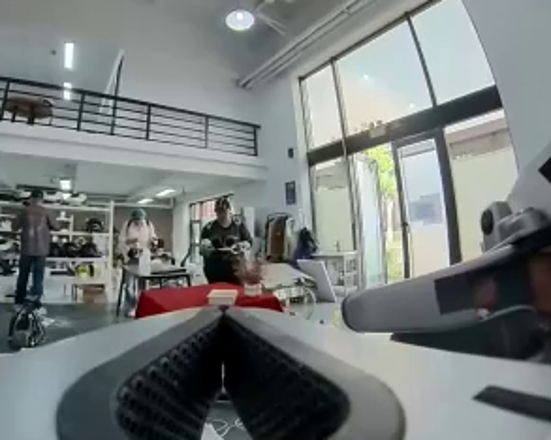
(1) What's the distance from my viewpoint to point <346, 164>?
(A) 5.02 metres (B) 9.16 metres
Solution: A
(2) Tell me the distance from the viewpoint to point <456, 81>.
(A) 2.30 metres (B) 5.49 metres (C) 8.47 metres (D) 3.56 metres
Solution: D
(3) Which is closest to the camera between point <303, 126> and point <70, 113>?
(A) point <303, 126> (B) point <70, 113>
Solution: B
